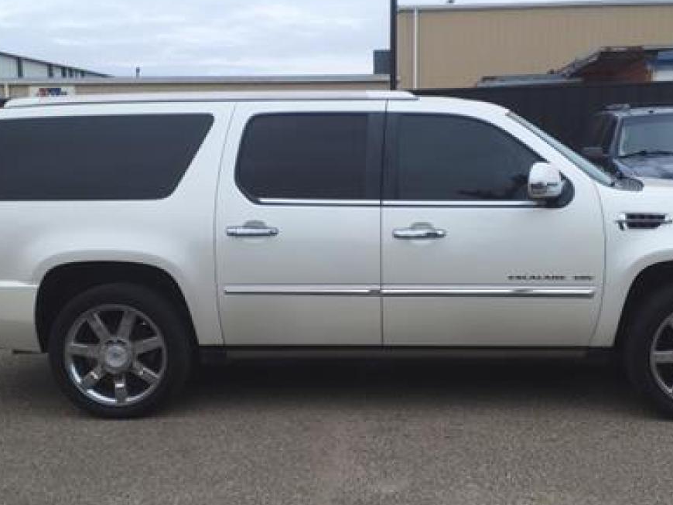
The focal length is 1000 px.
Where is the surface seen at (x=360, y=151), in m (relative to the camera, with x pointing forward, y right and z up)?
(5.53, 0.14, 0.55)

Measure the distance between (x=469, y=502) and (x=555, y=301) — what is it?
1447mm

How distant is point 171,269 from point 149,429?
34.8 inches

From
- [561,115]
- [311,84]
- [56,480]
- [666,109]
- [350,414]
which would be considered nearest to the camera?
[56,480]

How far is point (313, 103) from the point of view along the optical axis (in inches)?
223

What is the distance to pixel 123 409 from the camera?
18.5 ft

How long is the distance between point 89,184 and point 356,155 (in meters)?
1.49

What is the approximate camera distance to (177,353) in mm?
5561

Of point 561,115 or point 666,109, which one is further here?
point 561,115

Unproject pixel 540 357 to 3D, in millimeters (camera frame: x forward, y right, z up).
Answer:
(5644, 1159, -598)

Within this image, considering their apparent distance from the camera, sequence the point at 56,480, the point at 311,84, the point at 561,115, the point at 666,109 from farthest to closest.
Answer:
the point at 311,84
the point at 561,115
the point at 666,109
the point at 56,480

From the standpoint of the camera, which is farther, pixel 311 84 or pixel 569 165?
pixel 311 84

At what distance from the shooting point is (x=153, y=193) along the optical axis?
554 cm

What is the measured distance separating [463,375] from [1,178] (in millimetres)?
3018

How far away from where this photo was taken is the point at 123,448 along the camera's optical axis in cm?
518

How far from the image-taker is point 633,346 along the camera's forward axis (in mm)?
5294

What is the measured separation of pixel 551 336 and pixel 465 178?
98cm

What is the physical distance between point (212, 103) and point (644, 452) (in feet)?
9.87

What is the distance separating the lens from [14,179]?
5.67 meters

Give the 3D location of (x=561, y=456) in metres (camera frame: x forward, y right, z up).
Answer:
(4.82, 1.10, -1.00)

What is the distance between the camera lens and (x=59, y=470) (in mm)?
4890

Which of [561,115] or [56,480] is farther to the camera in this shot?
[561,115]

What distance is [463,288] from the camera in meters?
5.33
